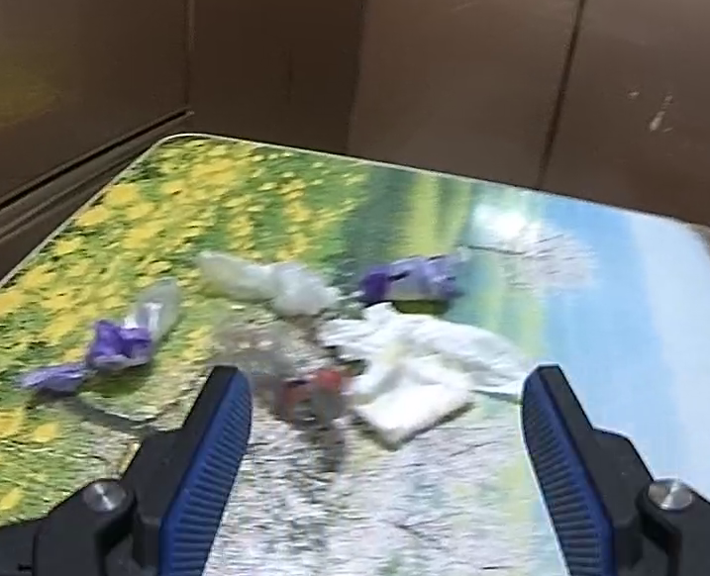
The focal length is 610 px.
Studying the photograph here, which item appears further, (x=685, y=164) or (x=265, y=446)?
(x=685, y=164)

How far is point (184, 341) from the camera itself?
38.6 centimetres

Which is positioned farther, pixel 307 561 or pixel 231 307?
pixel 231 307

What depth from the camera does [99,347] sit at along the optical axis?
332 millimetres

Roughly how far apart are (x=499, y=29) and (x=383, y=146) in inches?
15.26

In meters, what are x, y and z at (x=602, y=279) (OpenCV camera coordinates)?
(0.209, -0.004, 0.487)

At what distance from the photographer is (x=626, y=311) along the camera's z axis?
1.490 feet

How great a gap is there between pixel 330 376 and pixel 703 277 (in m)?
0.39

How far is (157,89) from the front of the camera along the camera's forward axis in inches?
28.17

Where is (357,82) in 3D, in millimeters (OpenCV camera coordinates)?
(4, -459, 1311)

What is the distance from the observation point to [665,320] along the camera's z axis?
0.45m

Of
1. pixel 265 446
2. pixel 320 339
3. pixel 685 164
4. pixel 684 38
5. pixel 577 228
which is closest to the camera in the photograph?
pixel 265 446

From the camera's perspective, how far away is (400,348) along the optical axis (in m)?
0.36

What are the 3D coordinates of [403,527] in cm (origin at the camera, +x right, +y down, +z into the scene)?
(2.3, 12.2, 29.1)

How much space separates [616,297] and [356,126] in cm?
100.3

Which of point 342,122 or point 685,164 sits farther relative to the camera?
point 342,122

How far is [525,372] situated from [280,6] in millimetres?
770

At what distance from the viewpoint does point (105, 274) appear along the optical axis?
43.4cm

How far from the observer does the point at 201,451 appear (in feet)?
0.31

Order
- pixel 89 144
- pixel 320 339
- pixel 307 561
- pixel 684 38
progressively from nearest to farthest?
pixel 307 561 → pixel 320 339 → pixel 89 144 → pixel 684 38

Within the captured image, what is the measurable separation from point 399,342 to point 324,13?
2.917ft

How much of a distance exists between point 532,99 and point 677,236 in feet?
2.29

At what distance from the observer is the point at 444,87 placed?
1.24 metres
